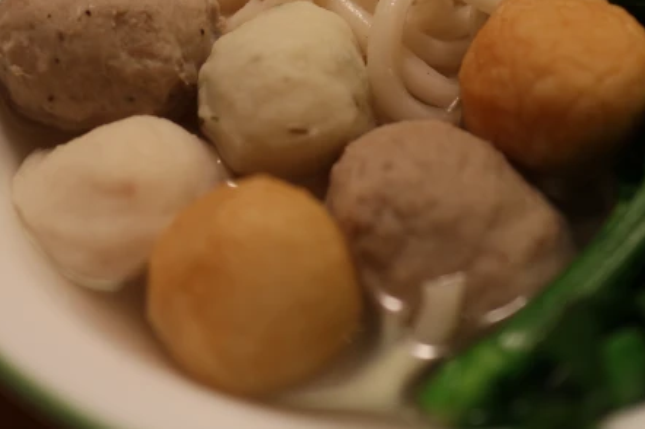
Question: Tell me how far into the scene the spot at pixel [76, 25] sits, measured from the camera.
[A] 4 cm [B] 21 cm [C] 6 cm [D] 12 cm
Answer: B

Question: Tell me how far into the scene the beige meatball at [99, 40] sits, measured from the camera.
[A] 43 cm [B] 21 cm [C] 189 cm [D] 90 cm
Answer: B

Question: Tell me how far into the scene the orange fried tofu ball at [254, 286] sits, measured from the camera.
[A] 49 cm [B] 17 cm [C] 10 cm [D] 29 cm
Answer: B

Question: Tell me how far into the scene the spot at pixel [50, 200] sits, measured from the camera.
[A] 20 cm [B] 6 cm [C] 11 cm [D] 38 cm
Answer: A

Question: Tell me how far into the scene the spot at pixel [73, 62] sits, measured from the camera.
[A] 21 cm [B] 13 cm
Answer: A

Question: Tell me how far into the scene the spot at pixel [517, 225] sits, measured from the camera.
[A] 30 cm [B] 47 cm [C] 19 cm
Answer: C

